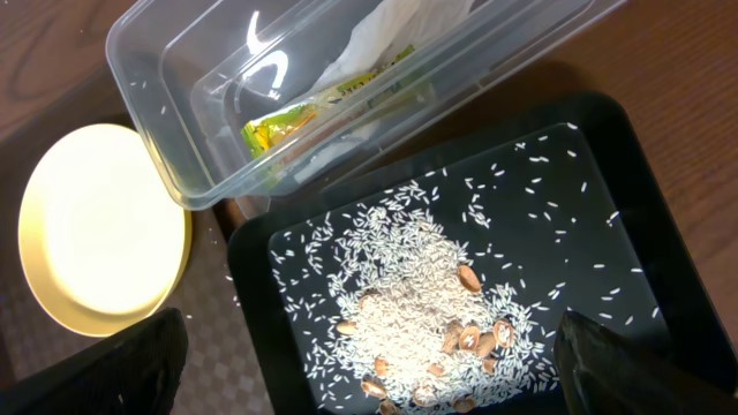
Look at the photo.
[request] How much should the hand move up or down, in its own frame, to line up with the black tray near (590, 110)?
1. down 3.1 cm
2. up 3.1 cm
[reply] 2.
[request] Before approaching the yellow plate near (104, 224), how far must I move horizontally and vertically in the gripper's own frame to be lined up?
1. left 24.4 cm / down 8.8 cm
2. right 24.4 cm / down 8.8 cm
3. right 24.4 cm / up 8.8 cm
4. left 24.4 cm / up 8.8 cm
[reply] 1.
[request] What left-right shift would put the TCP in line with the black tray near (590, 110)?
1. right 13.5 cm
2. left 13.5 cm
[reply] 1.
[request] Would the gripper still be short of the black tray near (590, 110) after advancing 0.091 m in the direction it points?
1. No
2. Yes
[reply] 2.
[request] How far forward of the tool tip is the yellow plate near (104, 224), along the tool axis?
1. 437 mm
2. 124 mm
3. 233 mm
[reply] 3.
